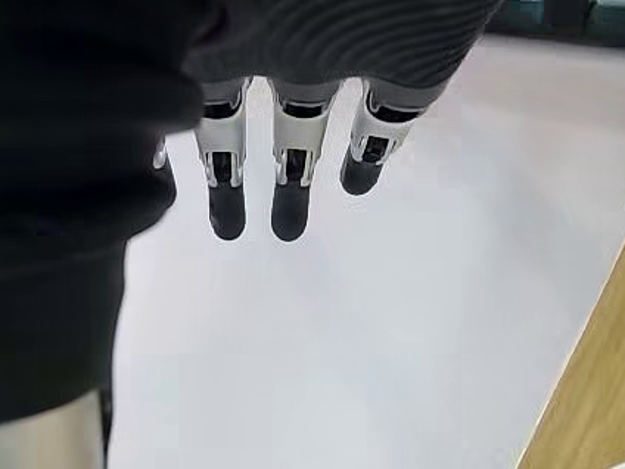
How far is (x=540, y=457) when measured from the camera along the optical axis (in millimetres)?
252

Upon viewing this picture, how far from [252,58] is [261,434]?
358 mm

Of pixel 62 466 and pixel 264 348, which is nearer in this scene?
pixel 62 466

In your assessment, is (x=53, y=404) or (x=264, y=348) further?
(x=264, y=348)

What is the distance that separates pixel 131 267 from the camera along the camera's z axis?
0.465m

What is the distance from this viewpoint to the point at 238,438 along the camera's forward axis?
377mm

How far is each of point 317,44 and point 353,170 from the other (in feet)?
0.289

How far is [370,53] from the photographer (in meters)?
0.078

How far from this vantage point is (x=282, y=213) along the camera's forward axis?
167 mm

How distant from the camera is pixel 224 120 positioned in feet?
0.388

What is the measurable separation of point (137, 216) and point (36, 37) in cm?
2.3

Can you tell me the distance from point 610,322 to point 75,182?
0.920ft

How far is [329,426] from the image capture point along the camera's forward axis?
0.351m

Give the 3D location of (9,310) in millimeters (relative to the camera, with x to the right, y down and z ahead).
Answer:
(-34, 8, 46)

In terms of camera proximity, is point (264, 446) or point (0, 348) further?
point (264, 446)

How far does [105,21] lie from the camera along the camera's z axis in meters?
0.043

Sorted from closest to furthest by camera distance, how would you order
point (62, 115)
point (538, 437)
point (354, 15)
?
point (62, 115) < point (354, 15) < point (538, 437)

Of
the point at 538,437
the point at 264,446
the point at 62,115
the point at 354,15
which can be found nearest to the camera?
the point at 62,115

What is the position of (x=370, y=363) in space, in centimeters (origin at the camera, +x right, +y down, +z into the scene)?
(4.4, 10.0, 35.1)

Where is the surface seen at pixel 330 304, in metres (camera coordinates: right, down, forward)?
(0.014, 0.058, 0.375)

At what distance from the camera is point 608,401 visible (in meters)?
0.246

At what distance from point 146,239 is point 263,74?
1.392 ft

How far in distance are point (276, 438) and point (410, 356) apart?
131 millimetres
